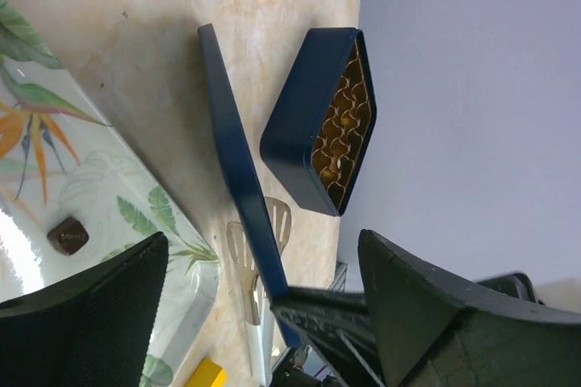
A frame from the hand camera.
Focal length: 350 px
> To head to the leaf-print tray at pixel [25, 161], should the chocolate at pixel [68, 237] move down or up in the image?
Up.
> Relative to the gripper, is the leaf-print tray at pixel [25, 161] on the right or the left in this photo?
Left.
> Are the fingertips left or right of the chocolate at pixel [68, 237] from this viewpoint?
Right.
